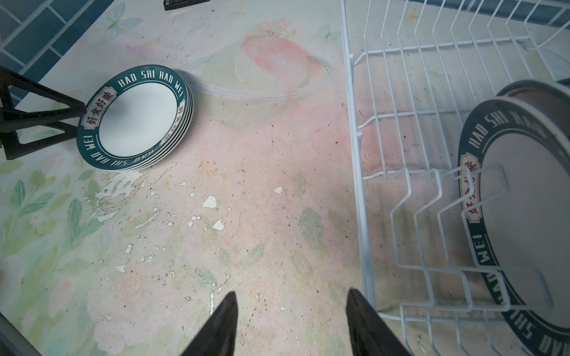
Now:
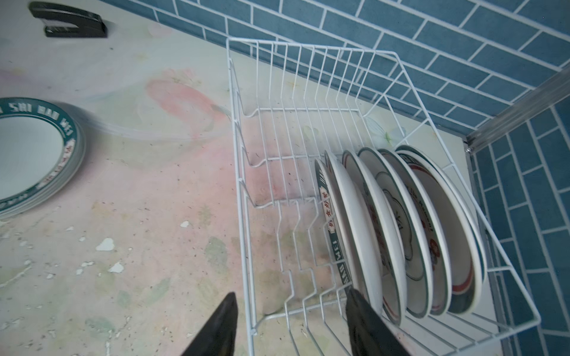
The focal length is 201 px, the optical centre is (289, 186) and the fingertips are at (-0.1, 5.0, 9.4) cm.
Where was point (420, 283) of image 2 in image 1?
out of view
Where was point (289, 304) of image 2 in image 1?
[405, 307]
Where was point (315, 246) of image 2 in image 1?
[443, 238]
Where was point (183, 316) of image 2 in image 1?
[277, 287]
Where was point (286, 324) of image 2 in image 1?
[401, 331]
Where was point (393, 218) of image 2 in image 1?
out of view
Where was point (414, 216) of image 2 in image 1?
out of view
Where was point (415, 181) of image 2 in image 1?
out of view
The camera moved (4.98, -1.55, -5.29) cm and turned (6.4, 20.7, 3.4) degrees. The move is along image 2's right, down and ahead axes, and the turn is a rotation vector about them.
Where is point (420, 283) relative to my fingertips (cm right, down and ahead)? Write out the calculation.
Same point in image 1: out of view, so can't triangulate
Depth: about 18.4 cm
Right of the camera: about 12.0 cm
Down from the camera: about 8.3 cm
Offset = (right, down, depth) - fingertips = (12.0, 8.3, 18.4) - (-0.1, 5.0, 9.4) = (12.1, 3.3, 9.0) cm
Between the fingers? no
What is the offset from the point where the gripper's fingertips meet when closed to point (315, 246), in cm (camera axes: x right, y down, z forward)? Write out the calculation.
Same point in image 1: (443, 238)
Lens distortion: small
With the camera's turn undone = (443, 238) rotated by (-6.4, -20.7, -3.4) degrees = (355, 245)
Disparity in x = 355 - 315 = 40 px
Pixels from centre = 355 - 289 = 66 px
Depth = (focal length * move right - pixels from centre * move ahead) / disparity = (201 * 4.98 - 66 * (-5.29)) / 40 = (1000.98 - (-349.14)) / 40 = 1350.12 / 40 = 33.8 cm
Right of the camera: about 4.4 cm
Down from the camera: about 9.5 cm
Offset = (right, down, depth) - fingertips = (4.4, 9.5, 33.8) - (-0.1, 5.0, 9.4) = (4.5, 4.5, 24.4) cm
Between the fingers? no
